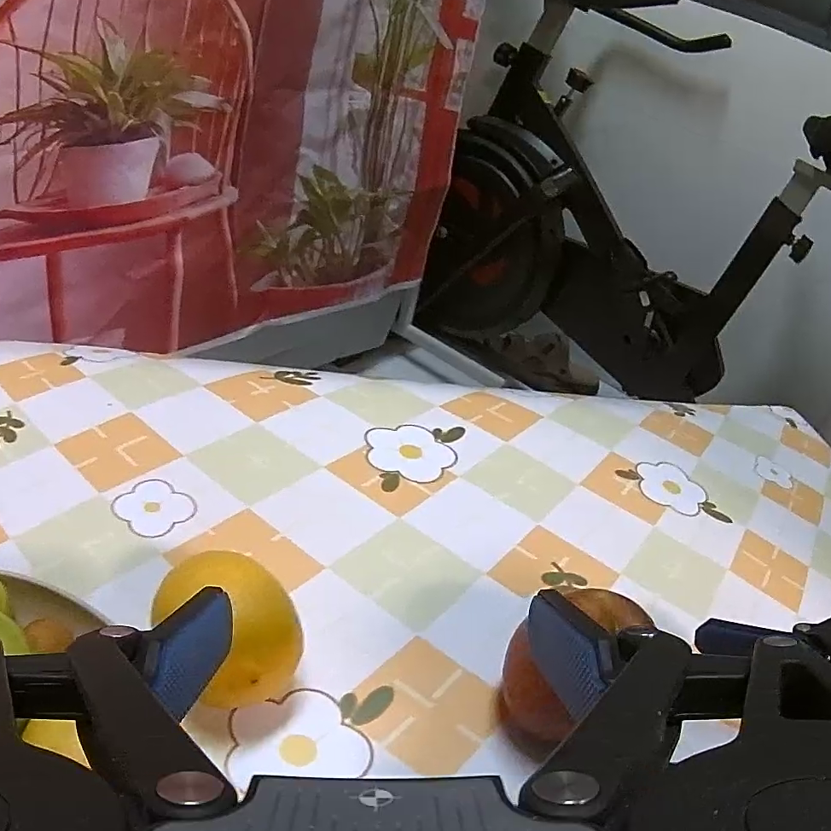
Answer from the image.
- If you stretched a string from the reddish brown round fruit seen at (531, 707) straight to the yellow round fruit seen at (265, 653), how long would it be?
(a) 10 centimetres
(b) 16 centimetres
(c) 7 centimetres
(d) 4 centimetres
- (a) 10 centimetres
